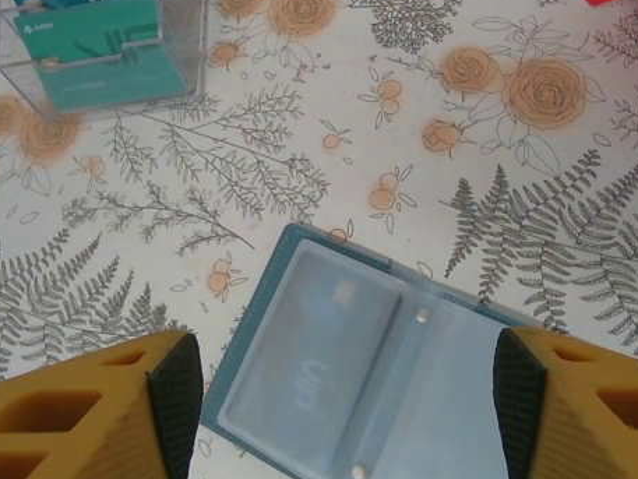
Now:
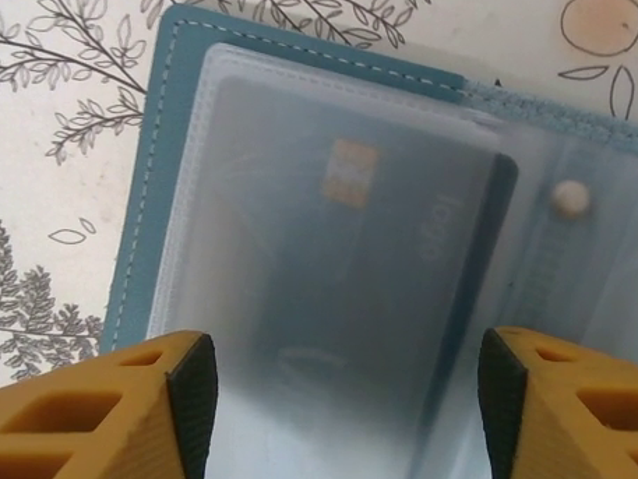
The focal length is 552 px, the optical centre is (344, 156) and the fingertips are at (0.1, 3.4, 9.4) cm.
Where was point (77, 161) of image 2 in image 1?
[189, 255]
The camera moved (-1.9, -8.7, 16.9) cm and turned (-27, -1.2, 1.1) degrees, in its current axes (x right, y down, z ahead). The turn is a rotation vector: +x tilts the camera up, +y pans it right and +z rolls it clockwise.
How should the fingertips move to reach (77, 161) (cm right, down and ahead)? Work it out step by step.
Match in image 1: (189, 255)
Lens distortion: small
Without the rotation = (189, 255) rotated by (27, 1.2, -1.1) degrees = (197, -8)
Parallax in y = -8 − 161 = -169 px
Pixels from centre = -8 − 156 = -164 px
Depth = (focal length × move down − pixels from centre × move ahead) / parallax = (552 × (-8.7) − (-164) × 16.9) / (-169) = (-4802.4 − (-2771.6)) / (-169) = -2030.8 / (-169) = 12.0 cm
Right of the camera = (x − centre x) × depth / focal length = (77 − 344) × 12.0 / 552 = -5.8 cm
Down from the camera = (y − centre y) × depth / focal length = (161 − 156) × 12.0 / 552 = 0.1 cm
From the fingertips = (right, down, depth) − fingertips = (-5.8, 0.1, 12.0) − (0.1, 3.4, 9.4) = (-5.9, -3.3, 2.6) cm
Between the fingers? no
